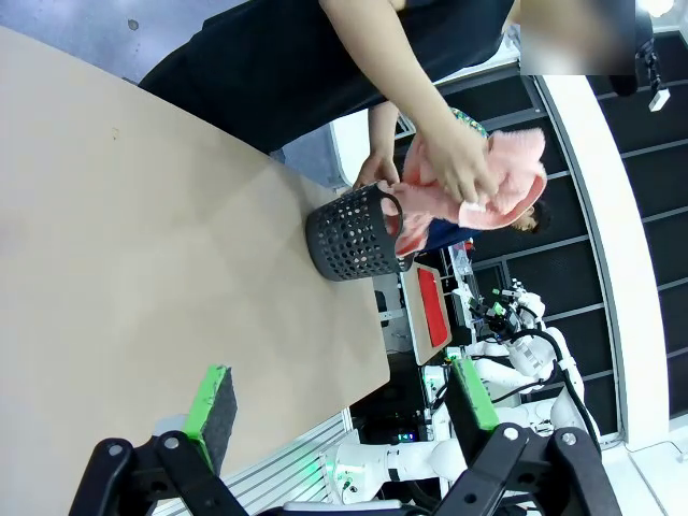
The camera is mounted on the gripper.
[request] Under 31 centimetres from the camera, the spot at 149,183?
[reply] No
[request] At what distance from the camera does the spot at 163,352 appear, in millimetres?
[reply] 468 millimetres
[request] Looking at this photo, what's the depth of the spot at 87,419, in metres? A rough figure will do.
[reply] 0.34 metres
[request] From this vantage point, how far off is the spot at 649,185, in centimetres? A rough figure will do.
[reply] 308 centimetres
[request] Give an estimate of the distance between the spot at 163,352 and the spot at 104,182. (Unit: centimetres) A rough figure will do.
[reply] 24 centimetres
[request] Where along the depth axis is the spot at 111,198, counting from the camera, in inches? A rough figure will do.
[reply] 17 inches
